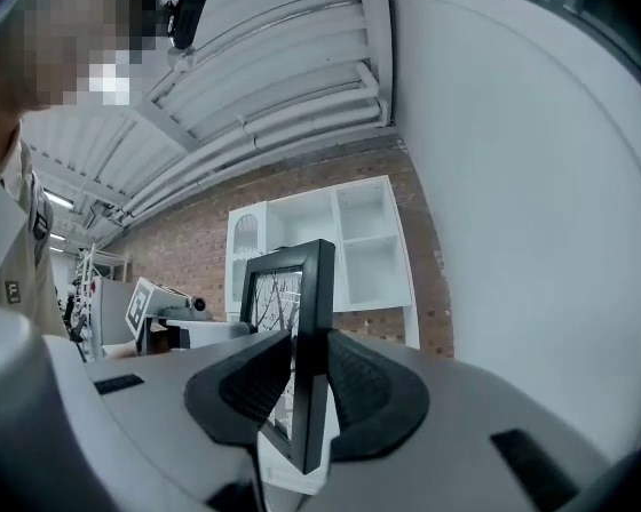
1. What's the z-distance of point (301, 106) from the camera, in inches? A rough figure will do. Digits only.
36
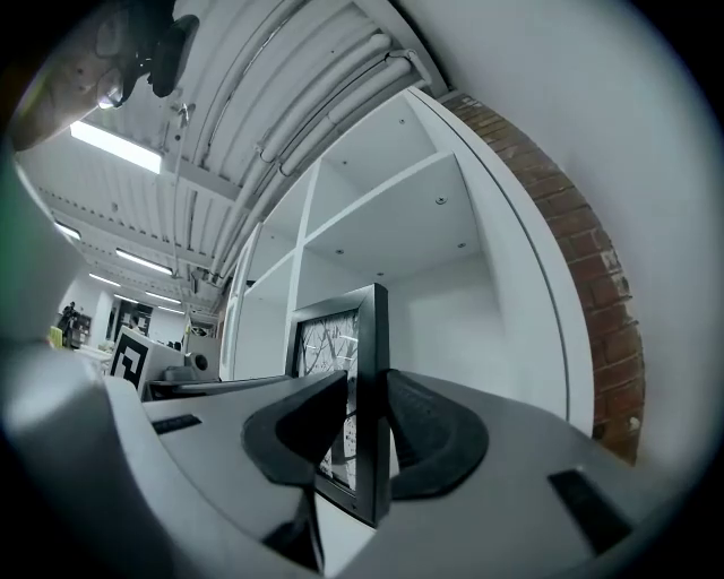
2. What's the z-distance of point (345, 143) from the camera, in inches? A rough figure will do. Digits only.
14
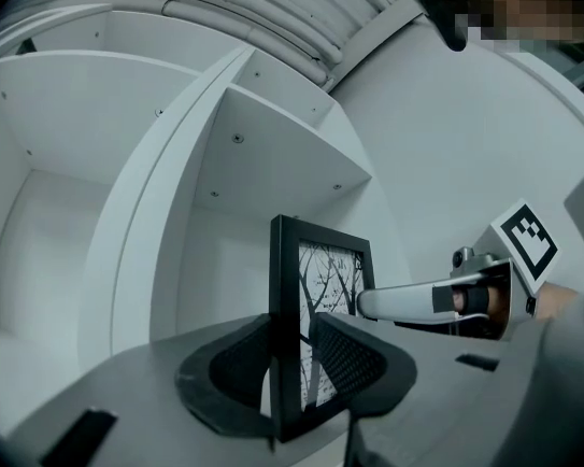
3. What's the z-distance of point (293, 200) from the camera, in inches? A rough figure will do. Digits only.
13
